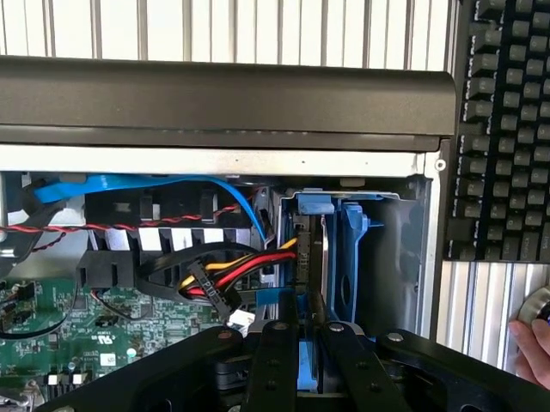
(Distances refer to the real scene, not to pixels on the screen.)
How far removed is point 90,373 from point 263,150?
0.958 ft

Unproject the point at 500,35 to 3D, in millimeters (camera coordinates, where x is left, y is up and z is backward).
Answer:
(-190, 147, -281)

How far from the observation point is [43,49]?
0.964ft

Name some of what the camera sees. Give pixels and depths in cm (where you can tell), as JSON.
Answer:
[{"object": "drive cage", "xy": [378, 258], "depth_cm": 21.6}, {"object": "disk", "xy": [302, 356]}, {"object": "keyboard", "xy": [506, 129], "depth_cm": 28.7}, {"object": "blue carrier", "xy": [348, 258], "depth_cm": 20.1}]

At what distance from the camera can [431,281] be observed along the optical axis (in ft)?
0.525

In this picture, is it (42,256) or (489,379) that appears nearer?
(489,379)

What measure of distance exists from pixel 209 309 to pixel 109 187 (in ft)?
0.620

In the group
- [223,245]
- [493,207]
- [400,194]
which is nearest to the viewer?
[400,194]

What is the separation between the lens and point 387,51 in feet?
1.025

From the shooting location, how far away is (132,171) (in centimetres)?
14.3

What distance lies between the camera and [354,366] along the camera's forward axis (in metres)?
0.084

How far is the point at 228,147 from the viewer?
14.6 cm

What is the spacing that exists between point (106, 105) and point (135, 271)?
0.123m

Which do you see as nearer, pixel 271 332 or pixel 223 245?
pixel 271 332

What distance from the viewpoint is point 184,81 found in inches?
5.55

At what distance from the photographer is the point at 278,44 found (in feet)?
1.003

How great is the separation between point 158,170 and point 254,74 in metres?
0.058

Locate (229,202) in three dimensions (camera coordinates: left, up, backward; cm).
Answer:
(2.9, 0.5, -21.2)
